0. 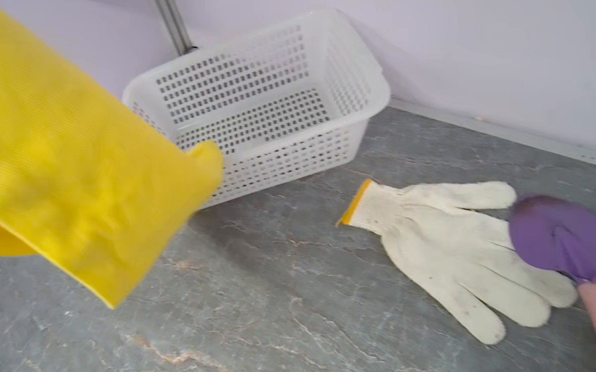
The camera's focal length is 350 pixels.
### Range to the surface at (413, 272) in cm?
about 38.2 cm

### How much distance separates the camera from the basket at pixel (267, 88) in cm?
about 57.8 cm

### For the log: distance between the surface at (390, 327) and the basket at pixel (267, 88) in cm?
about 38.3 cm

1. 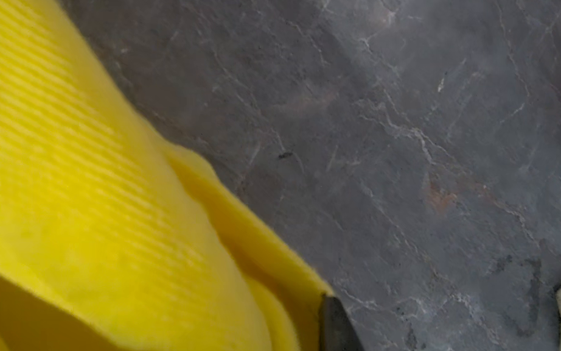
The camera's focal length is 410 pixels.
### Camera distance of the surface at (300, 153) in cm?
about 16.9 cm

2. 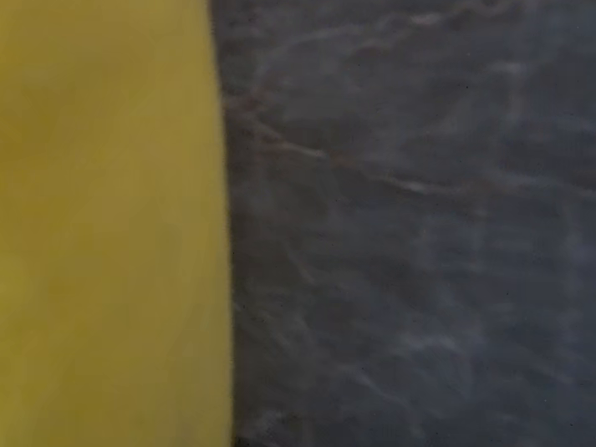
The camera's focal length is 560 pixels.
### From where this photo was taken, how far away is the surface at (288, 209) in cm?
about 8.0 cm

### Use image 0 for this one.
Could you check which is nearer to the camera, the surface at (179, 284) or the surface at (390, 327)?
the surface at (390, 327)

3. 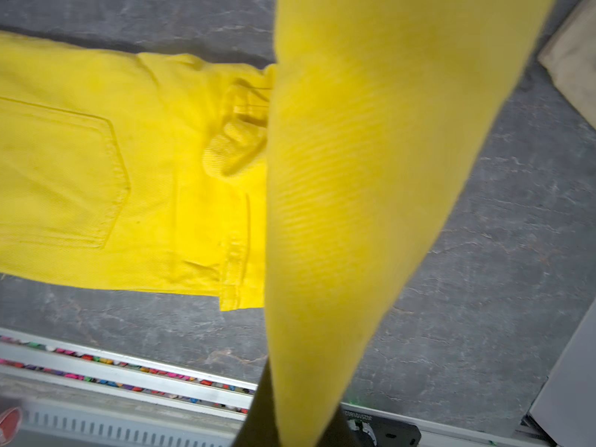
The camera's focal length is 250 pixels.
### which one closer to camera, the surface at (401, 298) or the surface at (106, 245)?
the surface at (106, 245)

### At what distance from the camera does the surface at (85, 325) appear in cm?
about 27.6 cm

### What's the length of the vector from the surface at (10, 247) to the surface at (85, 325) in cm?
about 10.3 cm

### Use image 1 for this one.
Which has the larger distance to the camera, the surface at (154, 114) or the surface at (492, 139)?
the surface at (492, 139)

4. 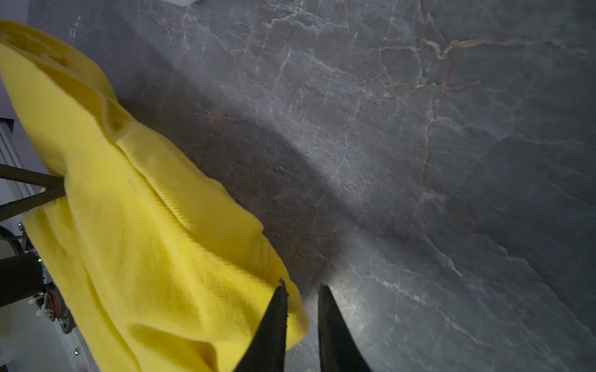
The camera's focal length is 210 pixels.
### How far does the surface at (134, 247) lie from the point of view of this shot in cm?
about 14.3 cm

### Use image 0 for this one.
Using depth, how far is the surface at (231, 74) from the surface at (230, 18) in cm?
about 19.0 cm

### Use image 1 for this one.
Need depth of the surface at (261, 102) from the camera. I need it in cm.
about 15.9 cm

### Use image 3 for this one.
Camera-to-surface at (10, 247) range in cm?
about 23.6 cm

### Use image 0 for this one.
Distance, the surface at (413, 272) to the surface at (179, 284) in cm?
about 27.0 cm

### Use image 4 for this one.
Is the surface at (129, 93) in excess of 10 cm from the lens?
yes

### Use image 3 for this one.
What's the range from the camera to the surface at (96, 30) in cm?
about 21.4 cm

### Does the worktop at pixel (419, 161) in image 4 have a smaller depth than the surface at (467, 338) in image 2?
no

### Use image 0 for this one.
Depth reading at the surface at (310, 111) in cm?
about 57.6 cm

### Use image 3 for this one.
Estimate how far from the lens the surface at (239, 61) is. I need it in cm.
about 23.3 cm

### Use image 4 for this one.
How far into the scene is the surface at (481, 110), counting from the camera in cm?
about 9.6 cm

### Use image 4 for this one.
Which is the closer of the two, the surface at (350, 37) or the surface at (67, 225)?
the surface at (350, 37)

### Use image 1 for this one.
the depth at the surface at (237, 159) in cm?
about 16.3 cm

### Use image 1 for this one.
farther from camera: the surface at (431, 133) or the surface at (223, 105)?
the surface at (431, 133)

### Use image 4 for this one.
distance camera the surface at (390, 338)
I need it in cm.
about 12.2 cm

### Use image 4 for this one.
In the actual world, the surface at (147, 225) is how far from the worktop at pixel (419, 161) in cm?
about 17.2 cm

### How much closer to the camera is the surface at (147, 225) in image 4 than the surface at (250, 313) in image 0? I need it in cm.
24.0 cm

